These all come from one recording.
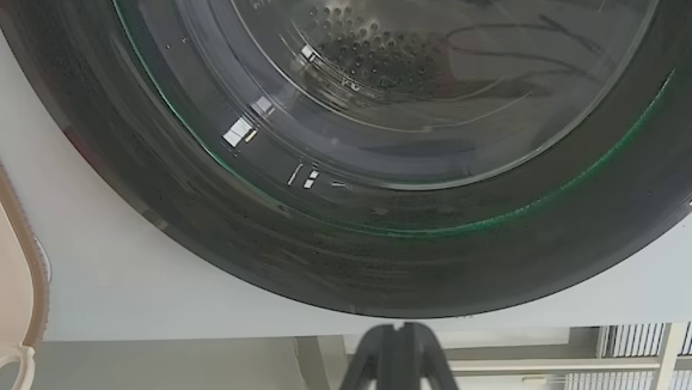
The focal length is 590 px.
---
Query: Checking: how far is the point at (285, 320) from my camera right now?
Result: 19.6in.
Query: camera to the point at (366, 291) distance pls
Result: 18.1in.
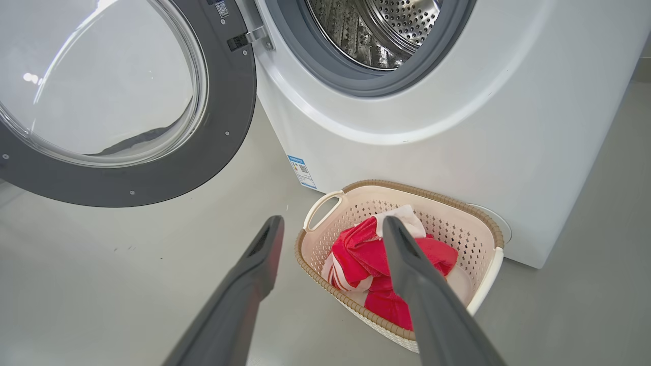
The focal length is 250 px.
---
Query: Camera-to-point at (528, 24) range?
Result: 8.9in.
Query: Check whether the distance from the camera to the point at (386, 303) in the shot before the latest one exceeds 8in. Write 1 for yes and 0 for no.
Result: 1
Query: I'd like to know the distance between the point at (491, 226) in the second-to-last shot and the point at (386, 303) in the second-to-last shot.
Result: 4.0in.
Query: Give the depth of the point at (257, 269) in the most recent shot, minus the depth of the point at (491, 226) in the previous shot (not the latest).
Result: -14.4in.
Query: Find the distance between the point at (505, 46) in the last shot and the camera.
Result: 10.0in.
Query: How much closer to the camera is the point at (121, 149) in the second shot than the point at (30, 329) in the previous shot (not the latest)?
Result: 3.3in.
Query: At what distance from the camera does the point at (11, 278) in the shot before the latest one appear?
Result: 20.3in.
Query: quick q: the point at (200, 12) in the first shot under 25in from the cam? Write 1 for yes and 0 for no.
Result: 1
